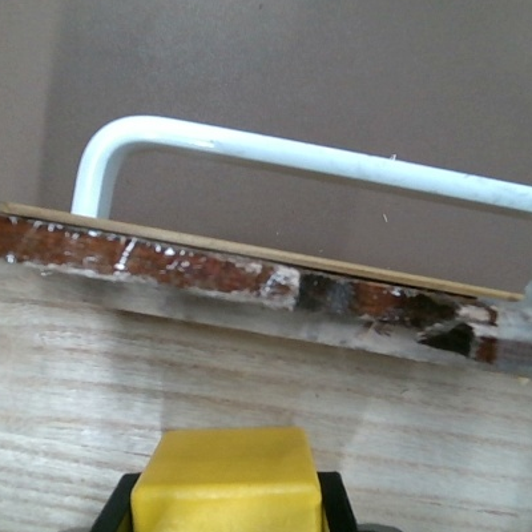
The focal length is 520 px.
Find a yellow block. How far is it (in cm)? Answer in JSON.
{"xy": [225, 499], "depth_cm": 12.7}
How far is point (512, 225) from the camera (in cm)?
28.5
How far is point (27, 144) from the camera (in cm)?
27.2
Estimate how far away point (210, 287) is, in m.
0.105
